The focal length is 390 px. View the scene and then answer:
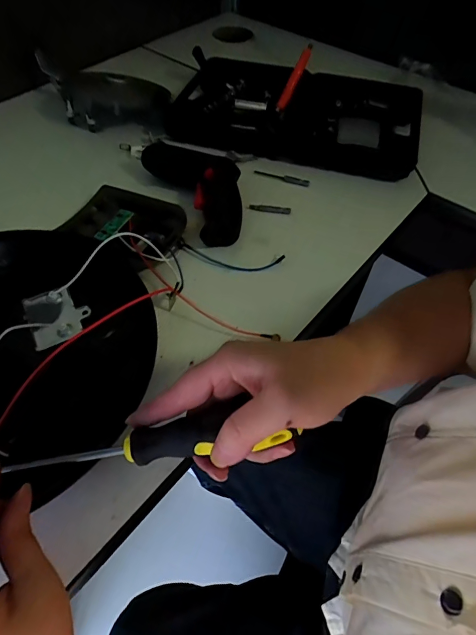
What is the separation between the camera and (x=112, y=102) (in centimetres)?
50.3

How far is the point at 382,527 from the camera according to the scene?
0.27m

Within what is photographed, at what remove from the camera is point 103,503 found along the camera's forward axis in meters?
0.27

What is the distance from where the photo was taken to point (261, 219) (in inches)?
17.44

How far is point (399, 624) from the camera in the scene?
0.721ft

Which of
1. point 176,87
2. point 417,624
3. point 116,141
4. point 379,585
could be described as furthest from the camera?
point 176,87

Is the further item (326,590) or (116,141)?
(116,141)

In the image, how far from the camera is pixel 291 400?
191 mm

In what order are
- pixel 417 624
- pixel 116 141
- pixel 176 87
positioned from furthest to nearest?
pixel 176 87
pixel 116 141
pixel 417 624

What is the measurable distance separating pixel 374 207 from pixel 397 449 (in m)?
0.29

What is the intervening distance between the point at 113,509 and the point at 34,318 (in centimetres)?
18.1

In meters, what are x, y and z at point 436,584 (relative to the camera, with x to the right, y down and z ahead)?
(0.109, 0.146, 0.212)

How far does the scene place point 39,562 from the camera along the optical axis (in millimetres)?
207

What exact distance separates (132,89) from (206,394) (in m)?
0.49

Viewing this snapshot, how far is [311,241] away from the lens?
425 mm

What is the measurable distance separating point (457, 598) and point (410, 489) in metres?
0.06

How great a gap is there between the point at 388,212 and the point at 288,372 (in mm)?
341

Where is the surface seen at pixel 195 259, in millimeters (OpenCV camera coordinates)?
(-44, -59, 400)

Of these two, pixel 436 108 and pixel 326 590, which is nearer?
pixel 326 590

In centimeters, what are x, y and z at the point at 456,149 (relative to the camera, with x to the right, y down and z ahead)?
(31.4, -24.2, 55.7)

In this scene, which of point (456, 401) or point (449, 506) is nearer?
point (449, 506)

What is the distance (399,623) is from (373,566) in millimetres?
32

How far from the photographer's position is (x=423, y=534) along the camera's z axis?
0.23 meters
